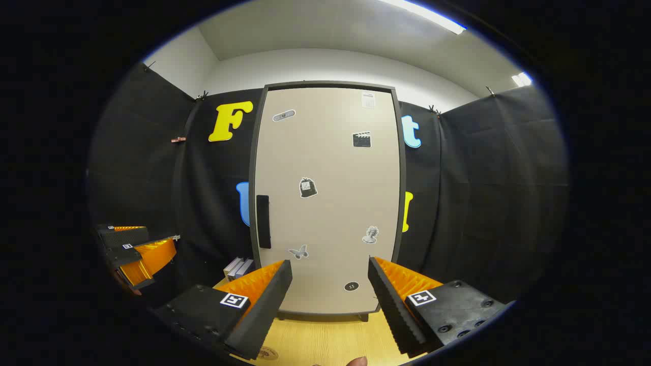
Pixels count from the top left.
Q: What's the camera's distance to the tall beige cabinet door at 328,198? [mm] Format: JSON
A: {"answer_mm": 360}
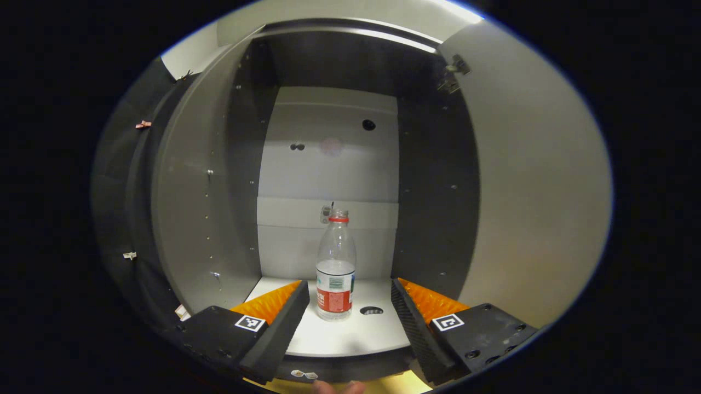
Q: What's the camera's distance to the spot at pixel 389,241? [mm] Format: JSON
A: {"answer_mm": 450}
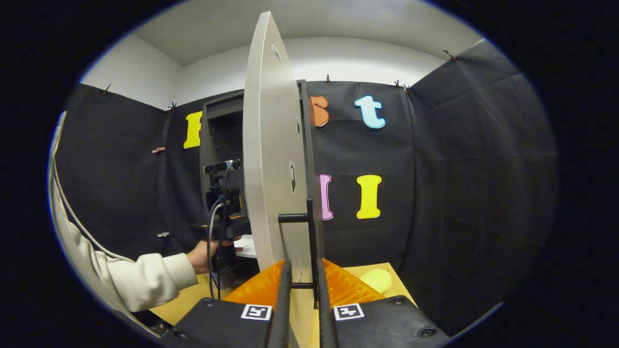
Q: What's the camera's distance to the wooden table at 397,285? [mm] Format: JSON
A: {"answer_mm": 550}
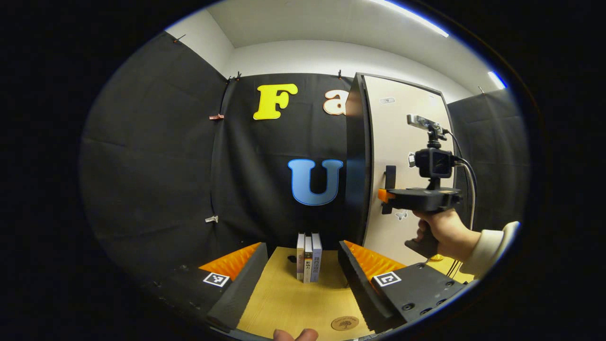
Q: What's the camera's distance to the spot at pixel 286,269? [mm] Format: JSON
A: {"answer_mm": 654}
